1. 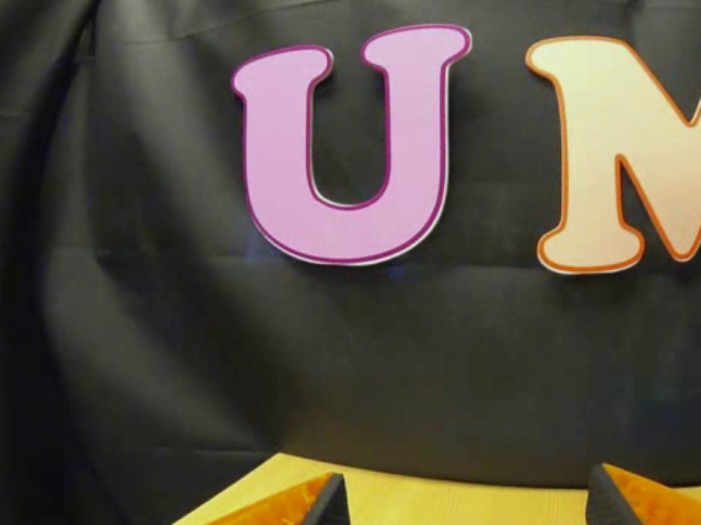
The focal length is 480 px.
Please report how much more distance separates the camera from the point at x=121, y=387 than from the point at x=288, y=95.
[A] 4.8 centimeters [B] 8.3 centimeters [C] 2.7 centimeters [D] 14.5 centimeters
[D] 14.5 centimeters
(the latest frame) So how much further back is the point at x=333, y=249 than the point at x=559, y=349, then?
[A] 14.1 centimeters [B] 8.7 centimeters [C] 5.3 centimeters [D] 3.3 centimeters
[B] 8.7 centimeters
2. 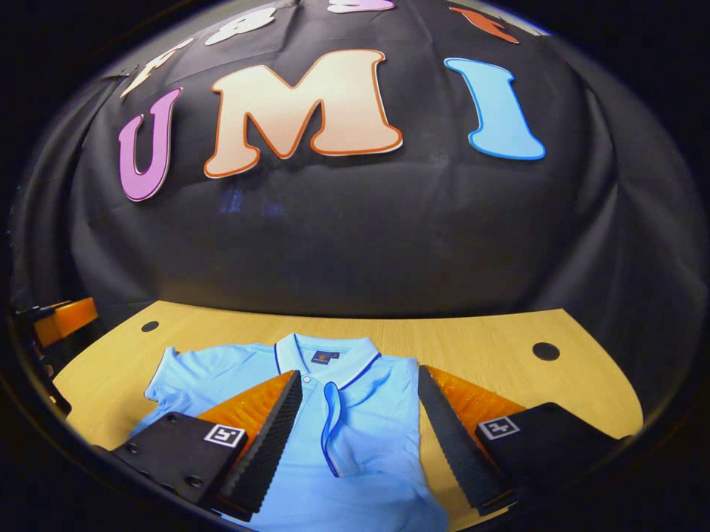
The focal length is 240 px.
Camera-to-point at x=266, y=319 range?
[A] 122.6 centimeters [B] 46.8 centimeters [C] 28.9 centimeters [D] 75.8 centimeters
[B] 46.8 centimeters
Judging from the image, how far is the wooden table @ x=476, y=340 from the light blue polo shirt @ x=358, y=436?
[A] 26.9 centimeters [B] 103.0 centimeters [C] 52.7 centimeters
[A] 26.9 centimeters
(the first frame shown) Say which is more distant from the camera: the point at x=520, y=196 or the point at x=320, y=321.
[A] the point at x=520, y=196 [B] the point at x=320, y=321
[B] the point at x=320, y=321
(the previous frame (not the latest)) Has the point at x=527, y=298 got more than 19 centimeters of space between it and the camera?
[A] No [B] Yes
[B] Yes
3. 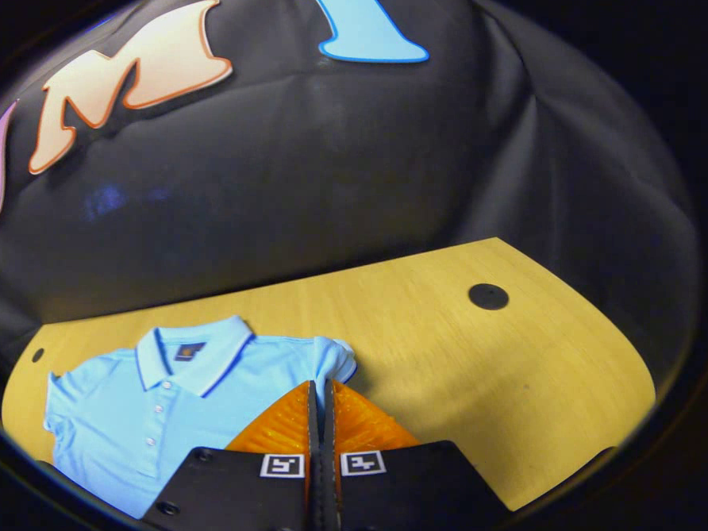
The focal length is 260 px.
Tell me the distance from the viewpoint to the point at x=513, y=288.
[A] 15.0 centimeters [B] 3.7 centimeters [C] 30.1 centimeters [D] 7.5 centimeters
[C] 30.1 centimeters
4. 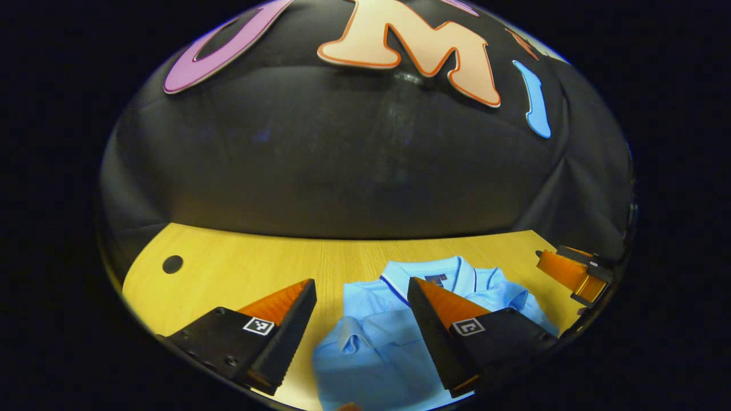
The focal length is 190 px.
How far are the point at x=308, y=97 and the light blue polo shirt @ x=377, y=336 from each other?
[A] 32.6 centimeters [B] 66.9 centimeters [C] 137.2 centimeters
[A] 32.6 centimeters
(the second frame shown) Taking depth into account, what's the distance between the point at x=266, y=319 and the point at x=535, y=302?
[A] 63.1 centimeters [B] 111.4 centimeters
[A] 63.1 centimeters
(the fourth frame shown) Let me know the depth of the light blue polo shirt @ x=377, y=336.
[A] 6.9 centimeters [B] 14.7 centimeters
[B] 14.7 centimeters
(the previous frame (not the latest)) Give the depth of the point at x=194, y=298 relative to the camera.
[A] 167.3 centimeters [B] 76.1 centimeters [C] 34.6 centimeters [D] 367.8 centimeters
[C] 34.6 centimeters
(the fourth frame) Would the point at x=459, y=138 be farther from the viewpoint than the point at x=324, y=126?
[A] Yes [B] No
[A] Yes
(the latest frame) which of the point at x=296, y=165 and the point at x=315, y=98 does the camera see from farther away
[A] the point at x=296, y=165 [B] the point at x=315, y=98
[A] the point at x=296, y=165
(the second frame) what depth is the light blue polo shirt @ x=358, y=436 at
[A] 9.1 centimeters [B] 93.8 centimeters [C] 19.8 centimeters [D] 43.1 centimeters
[C] 19.8 centimeters
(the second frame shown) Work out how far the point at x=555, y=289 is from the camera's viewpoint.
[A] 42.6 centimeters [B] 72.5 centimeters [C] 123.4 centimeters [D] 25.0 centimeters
[A] 42.6 centimeters
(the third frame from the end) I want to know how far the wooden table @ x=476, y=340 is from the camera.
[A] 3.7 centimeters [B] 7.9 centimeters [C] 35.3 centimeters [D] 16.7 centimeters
[C] 35.3 centimeters
